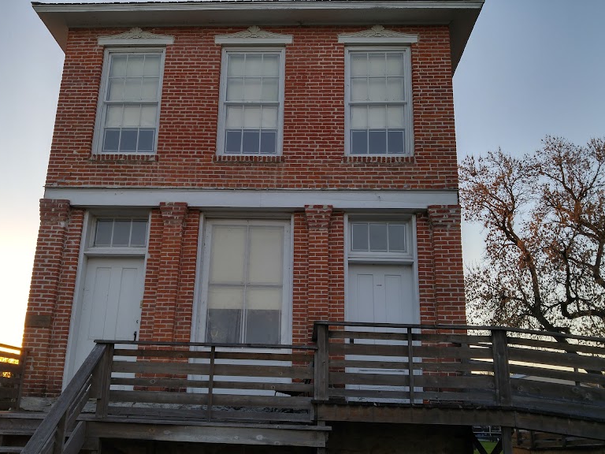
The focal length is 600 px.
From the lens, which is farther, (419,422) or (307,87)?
(307,87)

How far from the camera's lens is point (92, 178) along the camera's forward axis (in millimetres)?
10104

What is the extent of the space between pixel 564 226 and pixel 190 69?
16.0 m

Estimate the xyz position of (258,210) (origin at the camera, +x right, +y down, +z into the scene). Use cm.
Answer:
(-72, -28, 994)

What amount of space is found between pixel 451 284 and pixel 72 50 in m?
7.85

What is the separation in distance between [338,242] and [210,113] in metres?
3.19

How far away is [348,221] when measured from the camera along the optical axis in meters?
9.99

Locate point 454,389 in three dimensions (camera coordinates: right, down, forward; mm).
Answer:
(2184, 2345, 8748)

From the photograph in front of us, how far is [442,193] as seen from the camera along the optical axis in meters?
9.84

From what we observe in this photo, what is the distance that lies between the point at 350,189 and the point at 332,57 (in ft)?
8.32

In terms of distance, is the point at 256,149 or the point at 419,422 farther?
the point at 256,149

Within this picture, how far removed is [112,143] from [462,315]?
6.54 meters

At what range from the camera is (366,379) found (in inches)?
295

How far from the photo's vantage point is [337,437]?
7.85m

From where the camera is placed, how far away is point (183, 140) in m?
10.3

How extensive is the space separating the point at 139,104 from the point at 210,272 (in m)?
3.34

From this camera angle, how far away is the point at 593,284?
2056 cm

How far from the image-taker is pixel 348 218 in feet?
32.7

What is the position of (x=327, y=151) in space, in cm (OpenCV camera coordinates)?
(42, -127, 1019)

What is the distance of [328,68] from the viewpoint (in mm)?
10660
